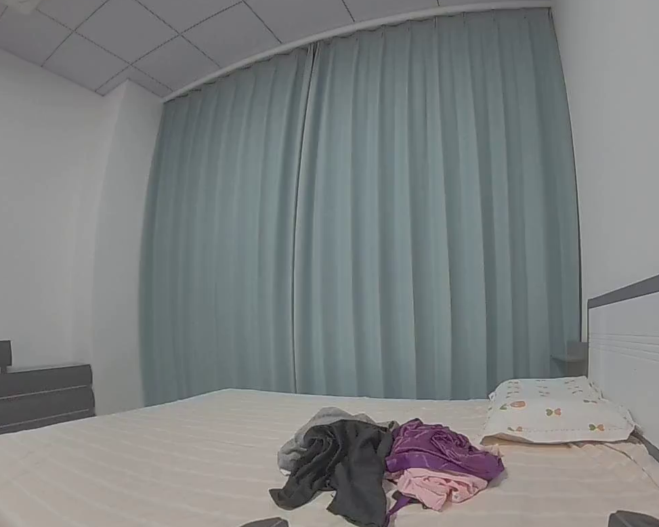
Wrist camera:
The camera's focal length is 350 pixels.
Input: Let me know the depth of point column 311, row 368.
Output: 2.14 m
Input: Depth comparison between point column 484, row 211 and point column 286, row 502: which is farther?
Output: Point column 484, row 211
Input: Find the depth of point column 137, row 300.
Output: 3.03 m
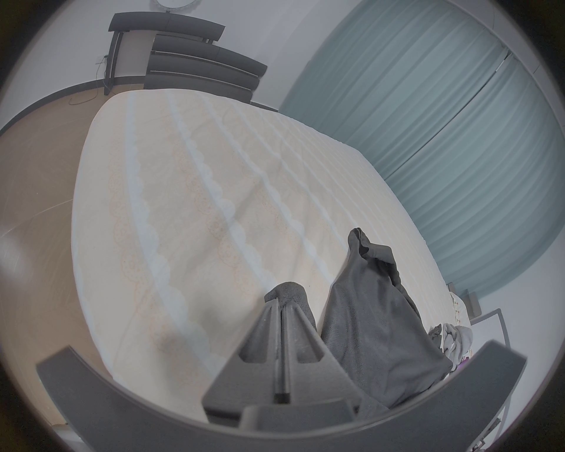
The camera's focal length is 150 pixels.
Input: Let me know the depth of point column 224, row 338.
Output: 0.09 m
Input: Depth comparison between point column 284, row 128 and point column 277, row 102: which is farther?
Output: Point column 277, row 102
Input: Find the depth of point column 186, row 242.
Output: 0.11 m
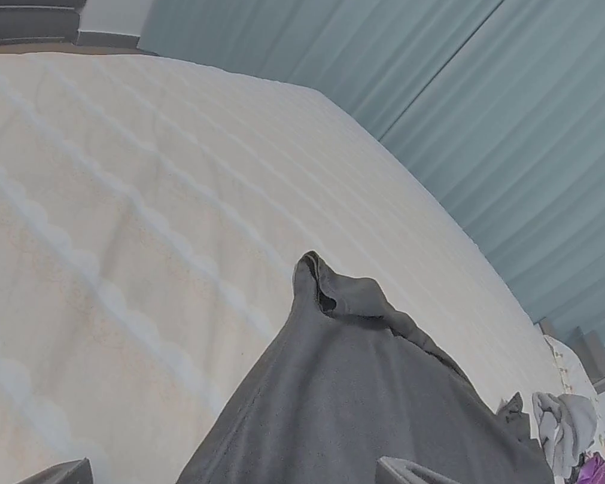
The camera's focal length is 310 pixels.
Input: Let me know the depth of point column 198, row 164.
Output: 0.33 m
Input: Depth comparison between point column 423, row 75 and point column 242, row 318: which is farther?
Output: Point column 423, row 75
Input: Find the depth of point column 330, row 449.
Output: 0.18 m
